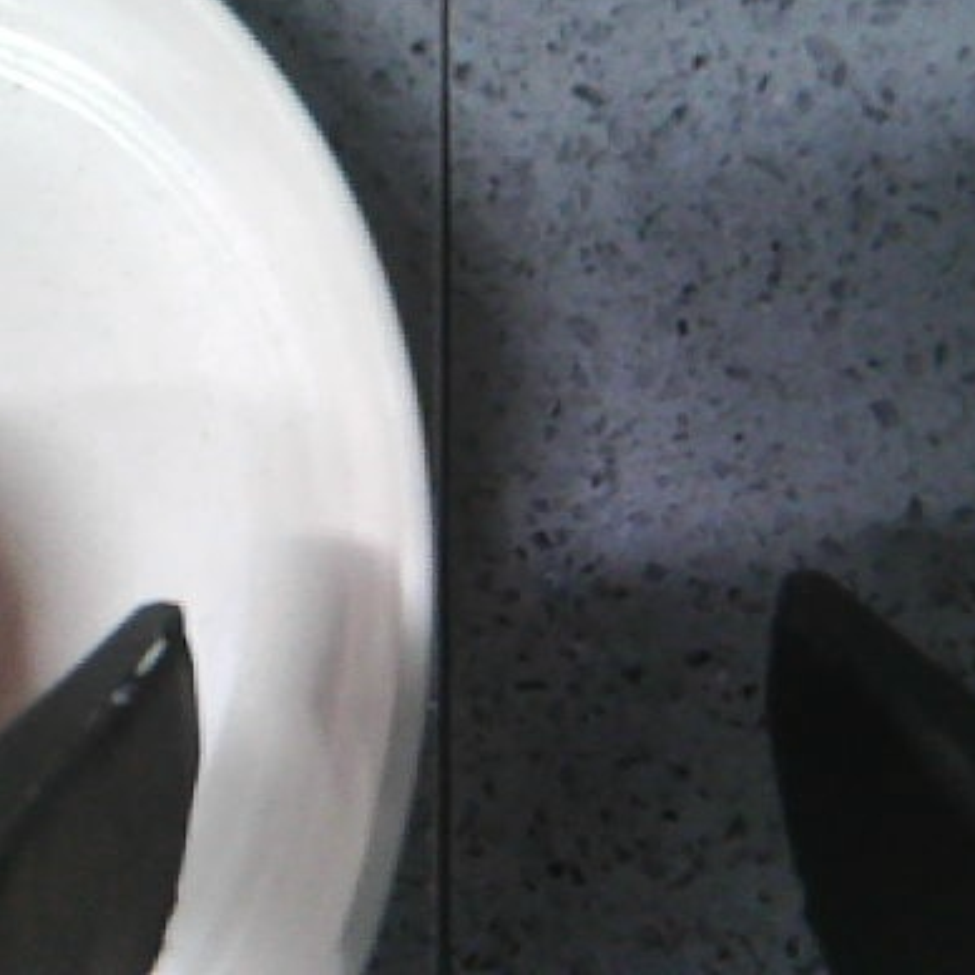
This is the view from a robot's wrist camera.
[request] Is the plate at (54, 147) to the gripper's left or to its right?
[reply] left
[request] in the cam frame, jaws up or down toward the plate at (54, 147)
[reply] Shift up.
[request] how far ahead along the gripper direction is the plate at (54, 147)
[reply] 2.6 inches ahead.
